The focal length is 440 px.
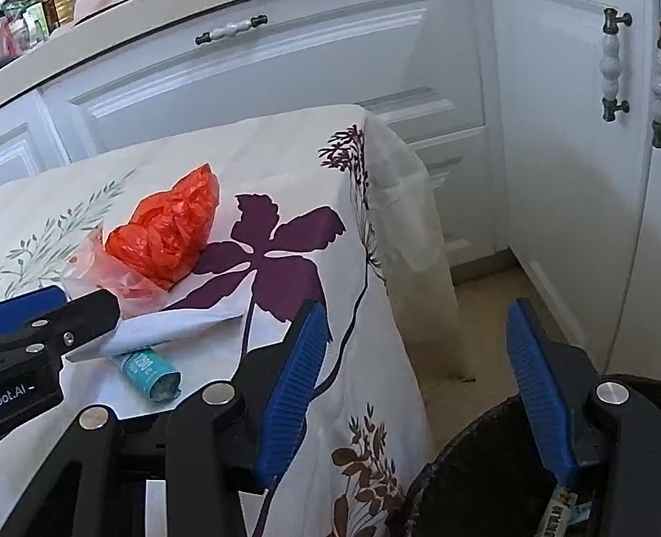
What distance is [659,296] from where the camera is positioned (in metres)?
0.394

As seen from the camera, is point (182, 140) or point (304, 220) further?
point (182, 140)

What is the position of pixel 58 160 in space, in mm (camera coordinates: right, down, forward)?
(-533, -176, 711)

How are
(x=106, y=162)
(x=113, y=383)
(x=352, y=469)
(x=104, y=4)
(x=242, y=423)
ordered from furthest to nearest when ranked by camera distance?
(x=104, y=4)
(x=106, y=162)
(x=352, y=469)
(x=113, y=383)
(x=242, y=423)

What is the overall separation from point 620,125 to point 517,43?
268 mm

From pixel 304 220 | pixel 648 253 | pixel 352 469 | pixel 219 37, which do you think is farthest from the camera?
pixel 219 37

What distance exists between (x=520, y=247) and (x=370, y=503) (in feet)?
2.393

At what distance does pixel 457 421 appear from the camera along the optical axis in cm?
70.3

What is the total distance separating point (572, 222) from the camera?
1.886ft

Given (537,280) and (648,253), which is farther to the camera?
(537,280)

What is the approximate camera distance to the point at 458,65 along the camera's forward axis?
2.185 ft

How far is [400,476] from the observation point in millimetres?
311

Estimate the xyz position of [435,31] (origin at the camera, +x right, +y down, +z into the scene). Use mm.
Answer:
(161, -384, 627)

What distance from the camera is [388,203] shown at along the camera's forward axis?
45.6 centimetres

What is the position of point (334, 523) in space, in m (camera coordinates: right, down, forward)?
(-0.005, 0.137, 0.208)

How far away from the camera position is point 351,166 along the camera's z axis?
12.56 inches

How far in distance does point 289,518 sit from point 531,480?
0.290m

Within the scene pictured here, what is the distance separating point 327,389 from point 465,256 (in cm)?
78.8

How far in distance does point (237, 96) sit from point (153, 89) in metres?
0.151

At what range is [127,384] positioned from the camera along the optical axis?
0.645 ft

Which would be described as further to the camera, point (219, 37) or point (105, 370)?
point (219, 37)

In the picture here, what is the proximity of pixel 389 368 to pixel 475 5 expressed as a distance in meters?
0.597

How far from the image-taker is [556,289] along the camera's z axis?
28.52 inches
